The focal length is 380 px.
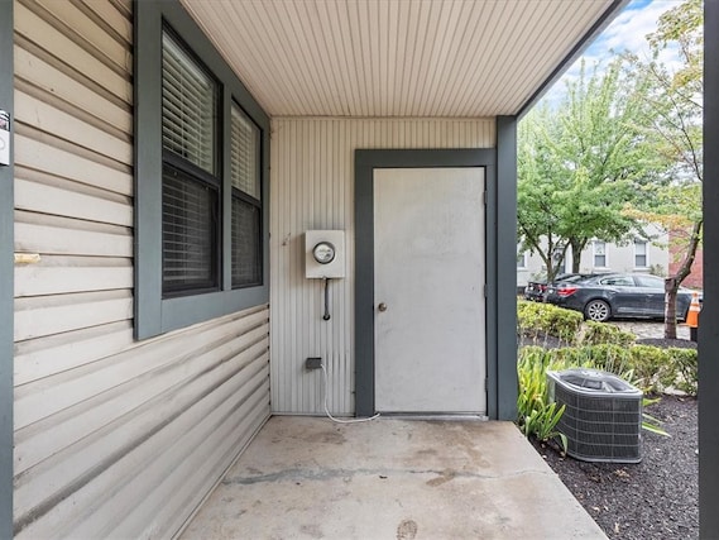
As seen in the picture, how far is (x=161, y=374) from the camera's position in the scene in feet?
5.79

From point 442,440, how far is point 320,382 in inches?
45.0

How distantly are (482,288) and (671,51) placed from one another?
4.03m

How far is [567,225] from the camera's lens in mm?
7972

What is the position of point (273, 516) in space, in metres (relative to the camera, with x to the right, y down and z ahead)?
(-0.46, 1.31, 2.06)

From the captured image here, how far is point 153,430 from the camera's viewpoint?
1.71m

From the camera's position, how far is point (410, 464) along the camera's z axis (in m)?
2.55

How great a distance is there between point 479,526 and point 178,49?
2908 mm

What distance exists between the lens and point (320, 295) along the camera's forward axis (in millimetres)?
3399

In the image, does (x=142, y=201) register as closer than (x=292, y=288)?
Yes

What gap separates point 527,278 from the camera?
13598 mm

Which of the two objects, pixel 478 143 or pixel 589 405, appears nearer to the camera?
pixel 589 405

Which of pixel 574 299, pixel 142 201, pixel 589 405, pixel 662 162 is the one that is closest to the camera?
pixel 142 201

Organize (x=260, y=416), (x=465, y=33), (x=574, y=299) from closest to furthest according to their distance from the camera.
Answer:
1. (x=465, y=33)
2. (x=260, y=416)
3. (x=574, y=299)

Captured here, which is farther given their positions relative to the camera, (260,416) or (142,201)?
(260,416)

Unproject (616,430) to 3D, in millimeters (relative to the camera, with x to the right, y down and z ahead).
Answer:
(1783, 1113, 2597)

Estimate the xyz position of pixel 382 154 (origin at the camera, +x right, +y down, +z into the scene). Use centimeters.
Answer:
(20, -101, 333)

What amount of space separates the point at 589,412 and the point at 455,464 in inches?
40.5

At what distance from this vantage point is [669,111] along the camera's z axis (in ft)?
15.8

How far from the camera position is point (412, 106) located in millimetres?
3124

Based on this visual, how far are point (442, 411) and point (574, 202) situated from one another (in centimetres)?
629

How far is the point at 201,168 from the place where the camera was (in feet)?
7.29

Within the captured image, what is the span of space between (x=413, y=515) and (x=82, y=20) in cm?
260
